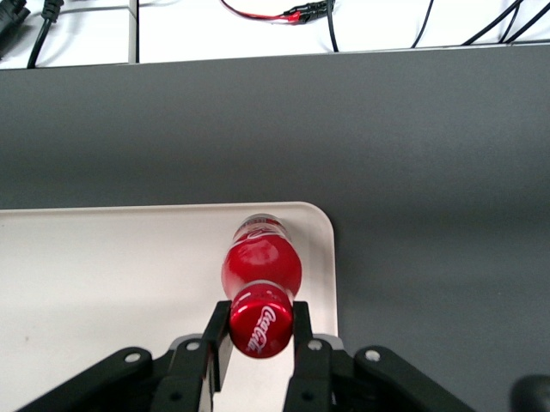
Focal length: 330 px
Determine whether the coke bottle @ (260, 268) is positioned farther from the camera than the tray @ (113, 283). no
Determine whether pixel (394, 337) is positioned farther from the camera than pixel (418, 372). yes
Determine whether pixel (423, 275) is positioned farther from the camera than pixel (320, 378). yes
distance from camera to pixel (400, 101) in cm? Somewhere near 35.2 centimeters.
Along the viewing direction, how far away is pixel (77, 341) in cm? The camera is 32.5 centimeters from pixel (77, 341).
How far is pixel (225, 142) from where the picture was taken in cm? 34.8 centimeters.
